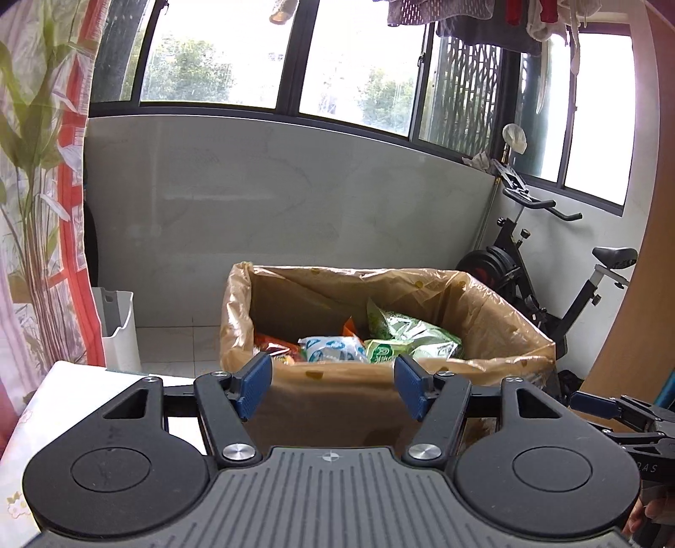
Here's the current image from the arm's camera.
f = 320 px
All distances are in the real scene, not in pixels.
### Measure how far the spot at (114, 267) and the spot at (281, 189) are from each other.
0.840 m

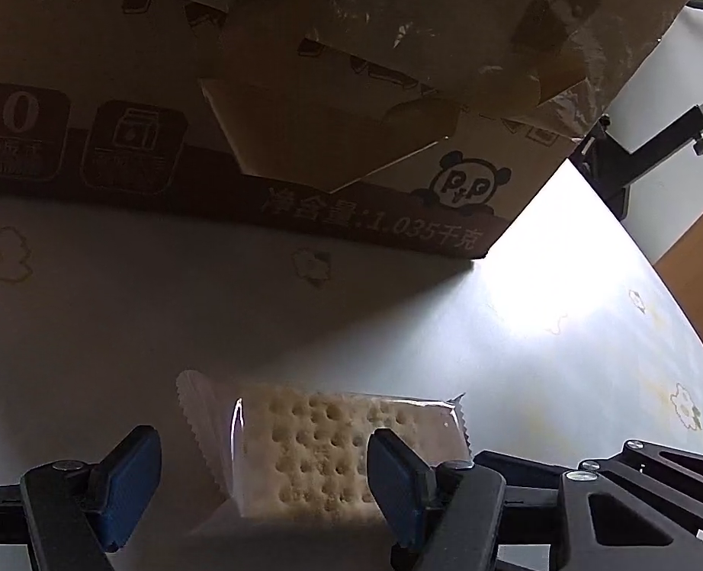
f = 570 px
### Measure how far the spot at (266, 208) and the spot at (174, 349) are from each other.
0.071 m

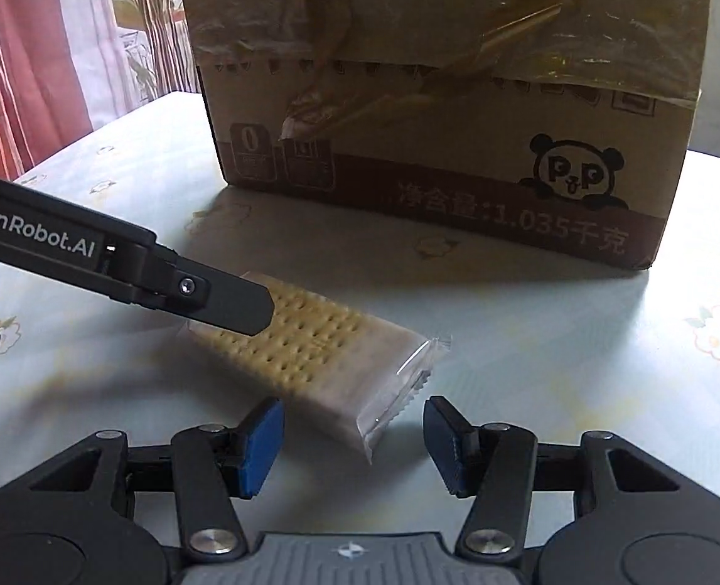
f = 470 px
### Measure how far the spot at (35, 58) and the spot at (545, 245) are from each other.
0.628 m

